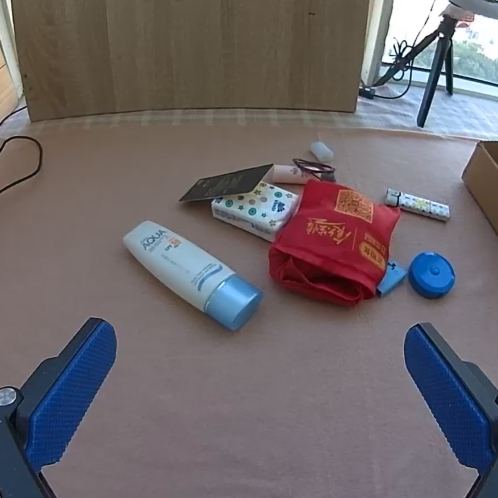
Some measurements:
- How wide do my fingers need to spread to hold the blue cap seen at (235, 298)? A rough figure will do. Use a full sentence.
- The physical width of the blue cap seen at (235, 298) comes out to 4 centimetres.
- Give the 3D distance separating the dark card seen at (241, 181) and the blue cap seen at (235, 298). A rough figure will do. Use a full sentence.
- Measured point to point, the dark card seen at (241, 181) and the blue cap seen at (235, 298) are 13 centimetres apart.
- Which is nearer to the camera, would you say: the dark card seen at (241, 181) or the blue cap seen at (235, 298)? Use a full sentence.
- In the depth comparison of the dark card seen at (241, 181) and the blue cap seen at (235, 298), the closer one is the blue cap.
